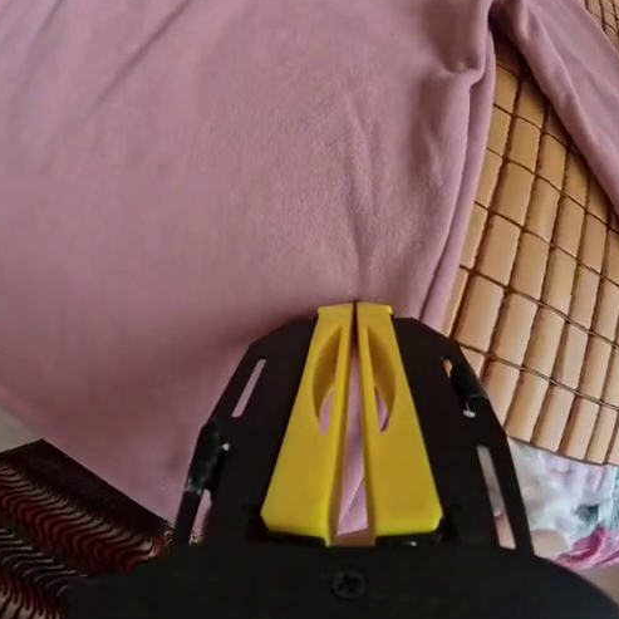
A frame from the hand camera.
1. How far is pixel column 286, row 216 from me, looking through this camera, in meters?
0.19 meters.
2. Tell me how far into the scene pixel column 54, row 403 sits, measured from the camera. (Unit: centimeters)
19 centimeters.
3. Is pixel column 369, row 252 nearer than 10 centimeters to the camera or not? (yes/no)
No.
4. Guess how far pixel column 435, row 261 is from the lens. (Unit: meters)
0.18 meters.
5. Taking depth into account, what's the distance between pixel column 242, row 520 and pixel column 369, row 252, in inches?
6 inches.
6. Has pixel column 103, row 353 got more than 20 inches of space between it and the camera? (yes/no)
No.
